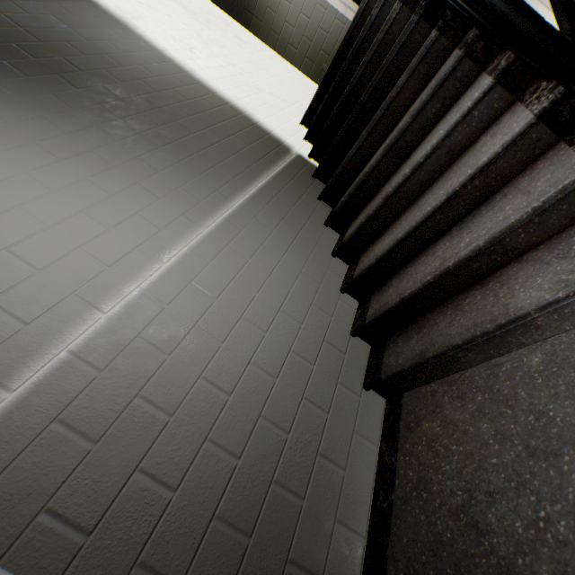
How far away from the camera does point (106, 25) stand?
2666 millimetres

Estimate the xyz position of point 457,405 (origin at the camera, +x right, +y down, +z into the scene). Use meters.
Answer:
(0.76, 0.52, 1.28)

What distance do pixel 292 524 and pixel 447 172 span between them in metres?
1.89

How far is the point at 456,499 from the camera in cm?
104

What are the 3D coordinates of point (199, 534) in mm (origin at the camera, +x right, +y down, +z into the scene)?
(-314, 875, 1021)

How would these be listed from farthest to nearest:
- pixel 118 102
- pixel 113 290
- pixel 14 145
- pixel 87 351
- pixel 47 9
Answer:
pixel 47 9
pixel 118 102
pixel 14 145
pixel 113 290
pixel 87 351

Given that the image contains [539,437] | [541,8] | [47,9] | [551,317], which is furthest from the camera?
[541,8]

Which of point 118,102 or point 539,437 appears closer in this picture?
point 539,437

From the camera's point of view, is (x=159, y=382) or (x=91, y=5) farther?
(x=91, y=5)

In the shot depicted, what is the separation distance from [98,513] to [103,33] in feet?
11.7

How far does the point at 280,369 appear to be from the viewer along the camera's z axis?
153cm

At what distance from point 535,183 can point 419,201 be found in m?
0.62

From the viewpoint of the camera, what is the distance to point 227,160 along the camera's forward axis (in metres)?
2.37

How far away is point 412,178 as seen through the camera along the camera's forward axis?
1.76 meters

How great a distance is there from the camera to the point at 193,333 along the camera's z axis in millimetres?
1418

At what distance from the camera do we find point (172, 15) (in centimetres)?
353

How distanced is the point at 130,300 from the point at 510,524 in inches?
64.3

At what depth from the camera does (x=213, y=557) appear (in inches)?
39.5

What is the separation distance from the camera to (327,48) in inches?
172

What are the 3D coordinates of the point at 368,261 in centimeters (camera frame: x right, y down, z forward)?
(54, -17, 189)

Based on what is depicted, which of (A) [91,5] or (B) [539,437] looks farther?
(A) [91,5]

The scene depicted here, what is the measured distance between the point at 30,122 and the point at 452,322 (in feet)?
8.37

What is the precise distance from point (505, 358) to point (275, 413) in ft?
3.42
